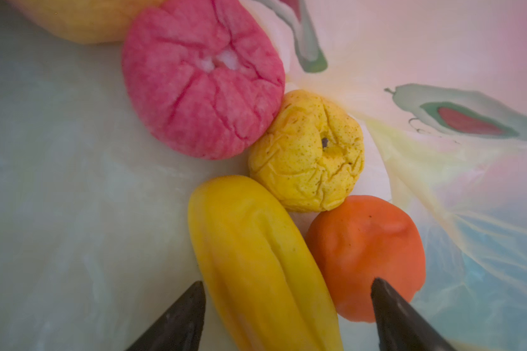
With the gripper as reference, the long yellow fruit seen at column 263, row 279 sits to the left.
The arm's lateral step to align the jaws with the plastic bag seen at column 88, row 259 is 86 millimeters to the left.
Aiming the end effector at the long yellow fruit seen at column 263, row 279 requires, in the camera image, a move up.
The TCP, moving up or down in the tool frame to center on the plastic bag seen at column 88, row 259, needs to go 16 millimeters up.
